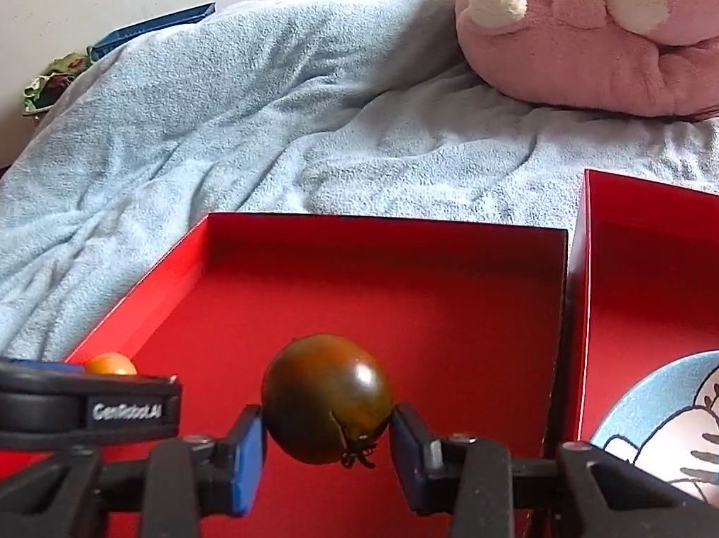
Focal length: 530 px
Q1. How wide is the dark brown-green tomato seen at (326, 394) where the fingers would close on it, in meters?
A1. about 0.036 meters

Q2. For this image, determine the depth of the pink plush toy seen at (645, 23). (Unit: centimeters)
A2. about 41.9 centimeters

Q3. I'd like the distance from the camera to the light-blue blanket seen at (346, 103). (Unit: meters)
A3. about 0.569 meters

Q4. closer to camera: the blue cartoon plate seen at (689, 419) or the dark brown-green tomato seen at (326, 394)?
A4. the dark brown-green tomato

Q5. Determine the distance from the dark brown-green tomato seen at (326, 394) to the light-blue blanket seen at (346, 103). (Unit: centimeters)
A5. about 49.4 centimeters

